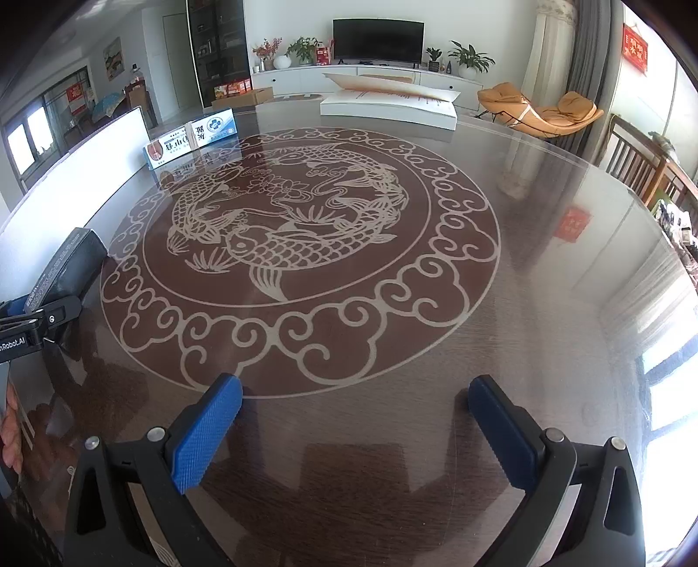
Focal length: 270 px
**Which of the point at <311, 167> and the point at <507, 157> is at the greater distance from the camera?**
The point at <507, 157>

**I'm trying to tell which is farther from the camera, the point at <345, 473> or the point at <515, 460>.**
The point at <345, 473>

**what depth is the point at <470, 137> at
Measure in centimetres. No need to be exact.**
31 centimetres

**checking depth order, the point at <497, 100> or the point at <398, 185> nearer the camera?**
The point at <398, 185>

